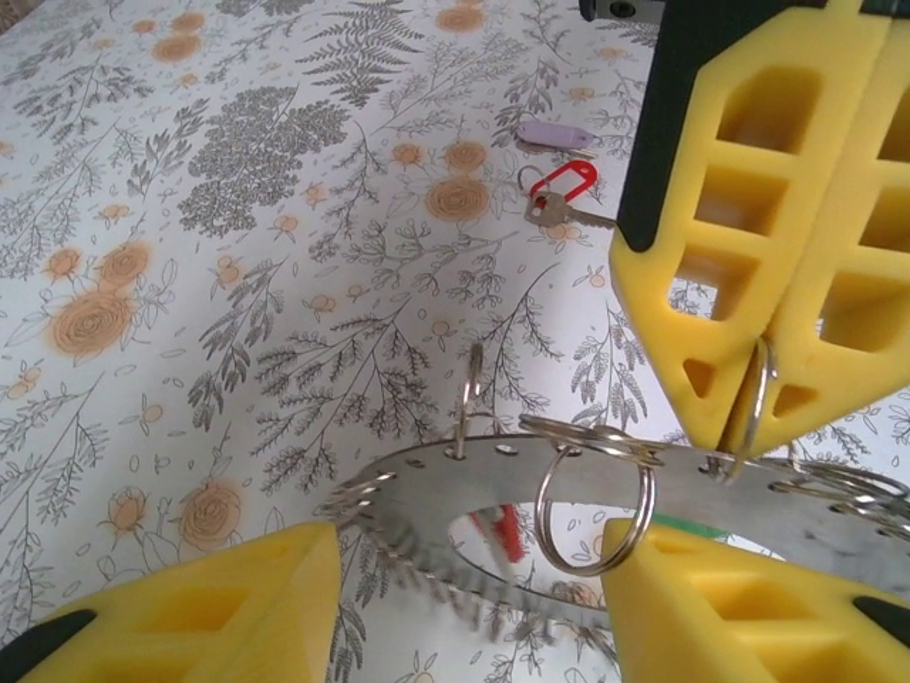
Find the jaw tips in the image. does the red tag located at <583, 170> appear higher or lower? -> The red tag located at <583, 170> is higher in the image.
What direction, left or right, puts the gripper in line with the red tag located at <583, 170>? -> Right, judging by the image.
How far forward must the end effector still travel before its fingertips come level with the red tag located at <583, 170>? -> Around 294 mm forward.
